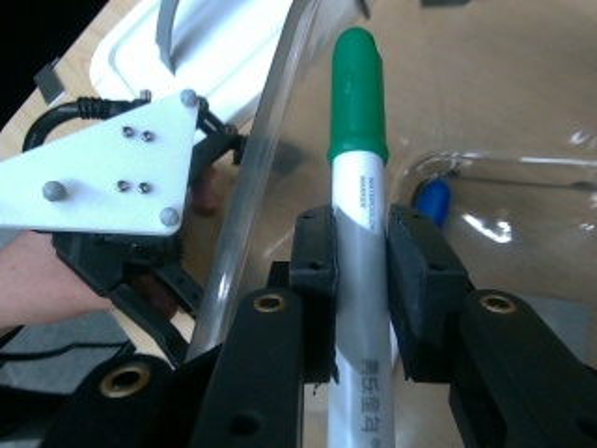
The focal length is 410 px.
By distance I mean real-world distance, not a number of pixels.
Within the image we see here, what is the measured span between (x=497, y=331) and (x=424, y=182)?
0.585 ft

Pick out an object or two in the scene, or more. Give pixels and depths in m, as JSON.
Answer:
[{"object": "green-capped marker", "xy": [355, 140], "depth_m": 0.112}]

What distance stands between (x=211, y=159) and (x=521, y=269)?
0.179m

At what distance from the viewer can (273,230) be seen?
0.261 meters

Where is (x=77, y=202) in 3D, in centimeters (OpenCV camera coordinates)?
(-7.2, -0.7, 13.6)

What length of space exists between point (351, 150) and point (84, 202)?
0.089 m

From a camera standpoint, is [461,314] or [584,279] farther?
[584,279]

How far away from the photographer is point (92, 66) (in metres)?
0.358

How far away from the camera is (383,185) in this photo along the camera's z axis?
11.2 centimetres

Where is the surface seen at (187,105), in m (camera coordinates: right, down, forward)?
(-0.043, -0.046, 0.160)

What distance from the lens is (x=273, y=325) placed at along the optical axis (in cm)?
6.7

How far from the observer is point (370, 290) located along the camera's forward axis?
0.093 metres

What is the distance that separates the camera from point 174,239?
0.203m

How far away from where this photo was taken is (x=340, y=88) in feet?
0.420

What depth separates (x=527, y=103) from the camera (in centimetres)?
22.2

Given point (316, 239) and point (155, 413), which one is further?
point (316, 239)

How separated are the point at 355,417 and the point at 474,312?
3.4 cm

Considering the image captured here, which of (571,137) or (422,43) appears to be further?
(422,43)
